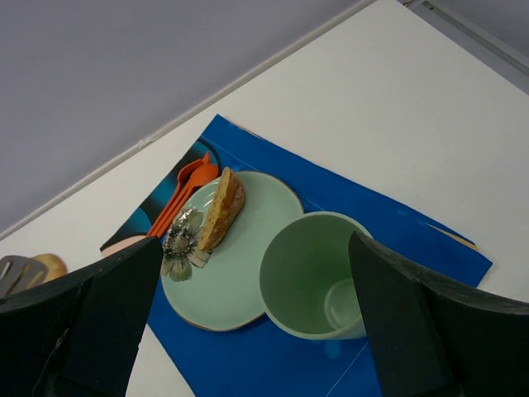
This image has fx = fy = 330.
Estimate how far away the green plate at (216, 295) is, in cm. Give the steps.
Actual span ≈ 19.7 cm
Edges: (195, 324), (255, 172)
Span in the image = √((255 - 195)² + (324 - 172)²) = 163 px
Depth = focal length × actual span / span in the image = 330 × 19.7 / 163 = 39.9 cm
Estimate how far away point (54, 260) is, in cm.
54.1
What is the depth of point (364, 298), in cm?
12.5
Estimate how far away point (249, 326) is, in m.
0.350
